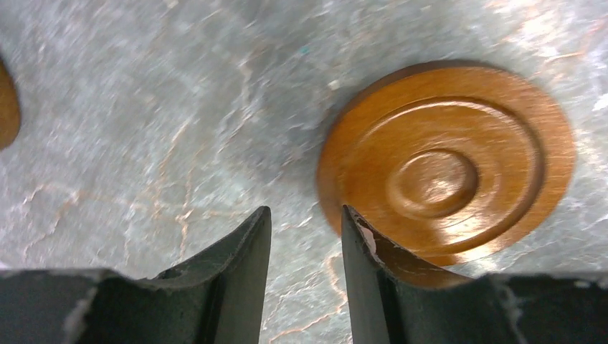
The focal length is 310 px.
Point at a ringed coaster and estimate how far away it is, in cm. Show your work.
Position in the image: (446, 161)
Endpoints: (336, 123), (561, 197)
Apparent size = sqrt((561 - 336)^2 + (197 - 123)^2) = 237 px
Physical size ≈ 10.8 cm
Distance = focal length * physical size / apparent size = 310 * 10.8 / 237 = 14.1 cm
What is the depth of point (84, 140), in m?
0.16
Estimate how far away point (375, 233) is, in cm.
10.5
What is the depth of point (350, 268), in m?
0.11
